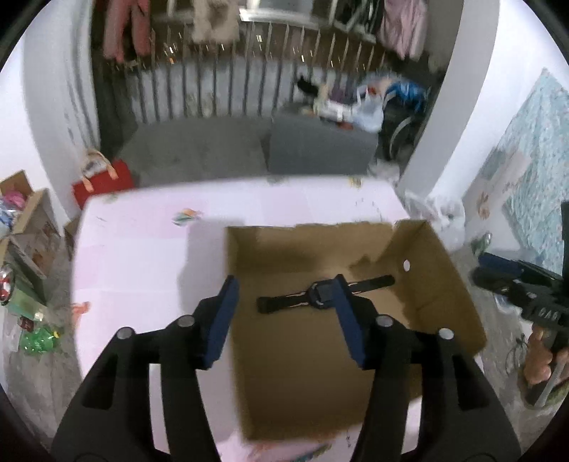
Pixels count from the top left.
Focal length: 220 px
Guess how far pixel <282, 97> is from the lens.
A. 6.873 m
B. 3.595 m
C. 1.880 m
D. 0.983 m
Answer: C
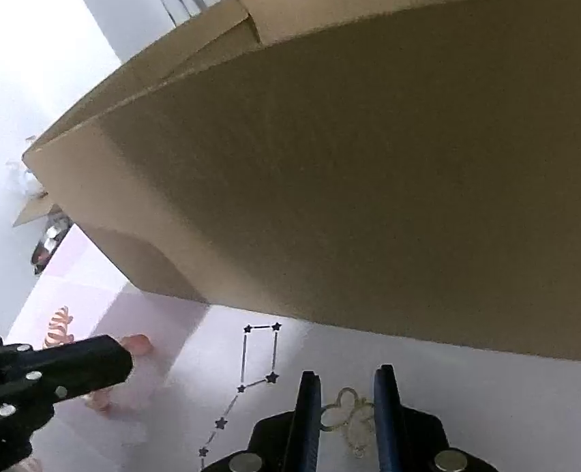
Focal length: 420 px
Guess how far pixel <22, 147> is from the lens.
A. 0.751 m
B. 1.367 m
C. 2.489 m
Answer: B
